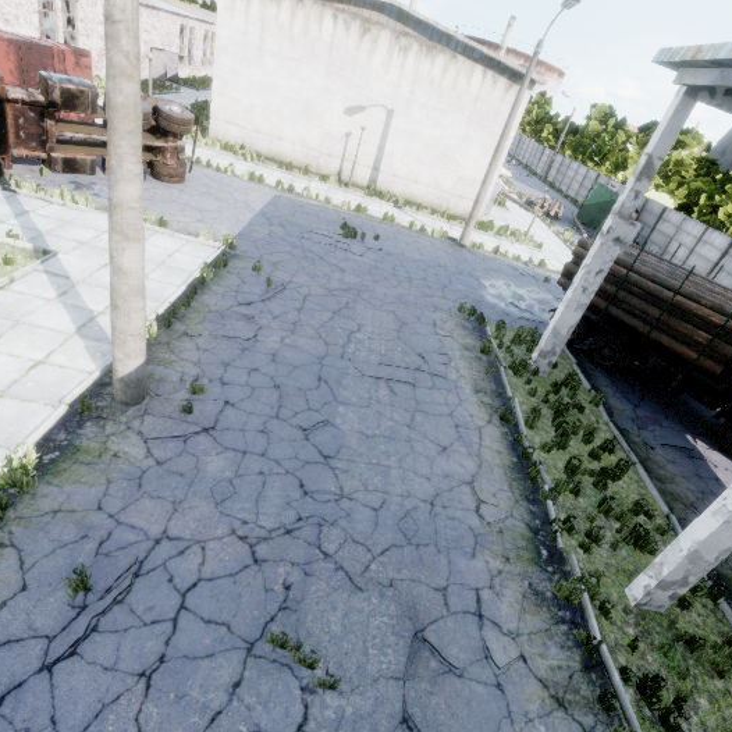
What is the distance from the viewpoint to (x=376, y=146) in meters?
24.9

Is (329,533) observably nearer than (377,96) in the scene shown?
Yes

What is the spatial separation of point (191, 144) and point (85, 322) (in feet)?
59.4

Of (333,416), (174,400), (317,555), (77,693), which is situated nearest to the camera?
(77,693)

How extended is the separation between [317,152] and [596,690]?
26.2m

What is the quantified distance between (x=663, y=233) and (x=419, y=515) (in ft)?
123

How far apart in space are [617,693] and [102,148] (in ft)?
69.1

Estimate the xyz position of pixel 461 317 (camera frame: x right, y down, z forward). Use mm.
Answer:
(3333, -1669, 15111)

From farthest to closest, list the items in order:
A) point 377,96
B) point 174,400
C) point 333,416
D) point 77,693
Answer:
1. point 377,96
2. point 333,416
3. point 174,400
4. point 77,693

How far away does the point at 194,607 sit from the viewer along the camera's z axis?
5.85m

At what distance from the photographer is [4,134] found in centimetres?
1447

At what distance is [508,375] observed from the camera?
12735mm

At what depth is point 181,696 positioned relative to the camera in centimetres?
510

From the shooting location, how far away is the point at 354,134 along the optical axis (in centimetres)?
2469

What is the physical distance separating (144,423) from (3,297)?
4.84 meters

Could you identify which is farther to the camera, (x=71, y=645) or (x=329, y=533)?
(x=329, y=533)

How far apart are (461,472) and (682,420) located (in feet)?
29.4

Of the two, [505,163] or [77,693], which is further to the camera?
[505,163]

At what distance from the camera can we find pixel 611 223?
34.7 feet

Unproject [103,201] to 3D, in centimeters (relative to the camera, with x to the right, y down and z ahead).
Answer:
(-857, -546, 1516)

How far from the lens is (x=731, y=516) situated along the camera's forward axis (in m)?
6.02

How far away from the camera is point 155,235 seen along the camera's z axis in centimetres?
1407

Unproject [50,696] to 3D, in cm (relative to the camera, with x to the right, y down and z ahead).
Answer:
(-320, 337, 488)
